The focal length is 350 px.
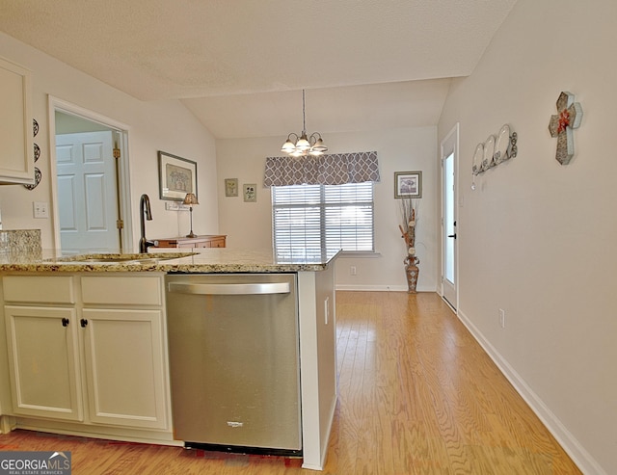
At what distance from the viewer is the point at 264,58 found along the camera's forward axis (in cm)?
287

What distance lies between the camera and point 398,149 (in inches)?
203

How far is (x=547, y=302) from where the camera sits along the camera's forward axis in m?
1.87

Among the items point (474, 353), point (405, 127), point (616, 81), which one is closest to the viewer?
point (616, 81)

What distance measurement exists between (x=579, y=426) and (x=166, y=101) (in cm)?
464

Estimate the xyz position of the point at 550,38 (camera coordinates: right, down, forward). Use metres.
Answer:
(1.24, -1.02, 1.81)

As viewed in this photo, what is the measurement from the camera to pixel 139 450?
170 cm

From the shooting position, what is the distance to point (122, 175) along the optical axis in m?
3.51

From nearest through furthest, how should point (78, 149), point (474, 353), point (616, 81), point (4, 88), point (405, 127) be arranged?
point (616, 81) < point (4, 88) < point (474, 353) < point (78, 149) < point (405, 127)

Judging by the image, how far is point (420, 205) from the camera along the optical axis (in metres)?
5.14

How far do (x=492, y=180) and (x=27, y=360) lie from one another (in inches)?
123

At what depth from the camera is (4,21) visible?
7.48ft

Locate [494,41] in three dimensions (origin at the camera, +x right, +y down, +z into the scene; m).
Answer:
(1.36, -1.44, 2.60)

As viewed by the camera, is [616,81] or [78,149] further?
[78,149]

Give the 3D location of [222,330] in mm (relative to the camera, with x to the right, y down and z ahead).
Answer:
(-374, 406, 1539)

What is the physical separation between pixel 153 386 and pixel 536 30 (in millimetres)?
2724

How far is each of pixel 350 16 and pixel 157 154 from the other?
2.66m

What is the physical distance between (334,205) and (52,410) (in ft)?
13.8

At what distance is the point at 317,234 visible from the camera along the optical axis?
548 cm

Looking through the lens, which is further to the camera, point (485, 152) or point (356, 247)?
point (356, 247)

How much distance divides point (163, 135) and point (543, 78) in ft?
12.3

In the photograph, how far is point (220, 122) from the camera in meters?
5.18

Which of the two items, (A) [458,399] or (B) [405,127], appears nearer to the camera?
(A) [458,399]
